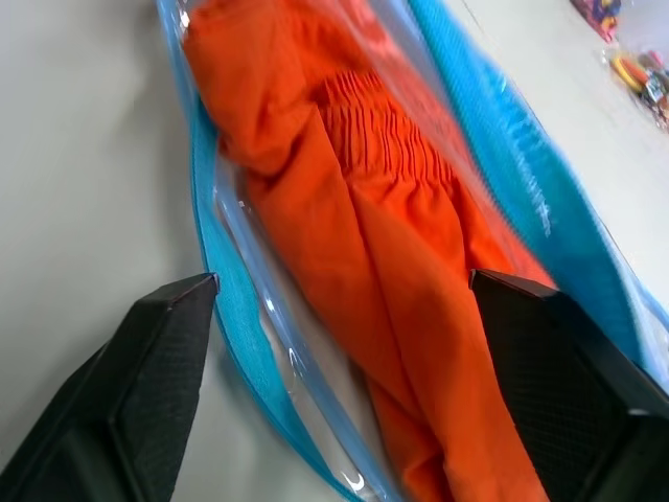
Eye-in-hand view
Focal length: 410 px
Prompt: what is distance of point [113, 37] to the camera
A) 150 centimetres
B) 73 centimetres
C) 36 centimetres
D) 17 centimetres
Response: D

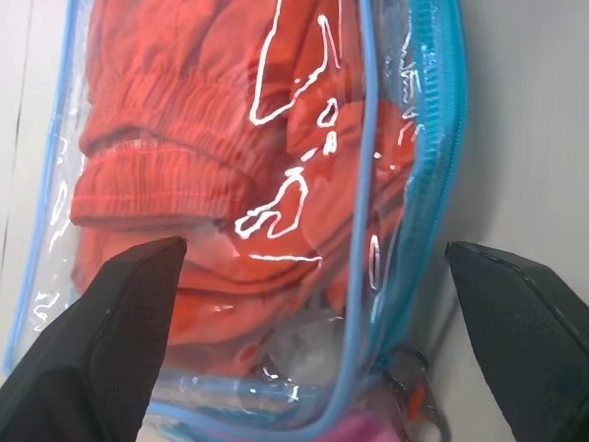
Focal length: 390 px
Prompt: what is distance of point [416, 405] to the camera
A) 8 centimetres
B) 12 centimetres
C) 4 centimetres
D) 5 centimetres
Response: B

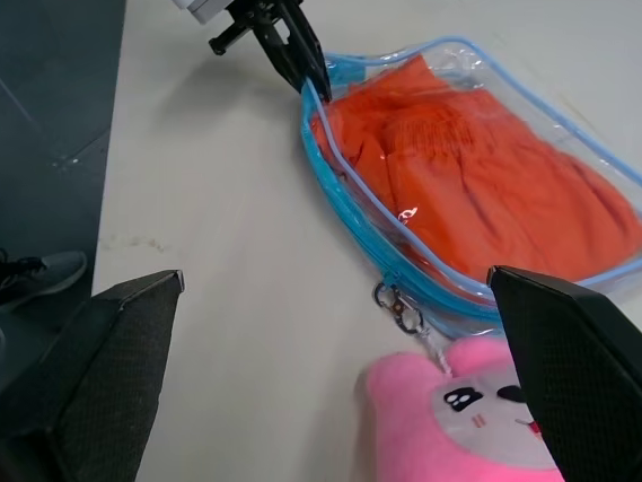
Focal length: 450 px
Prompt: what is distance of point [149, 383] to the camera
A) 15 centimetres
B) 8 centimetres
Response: B

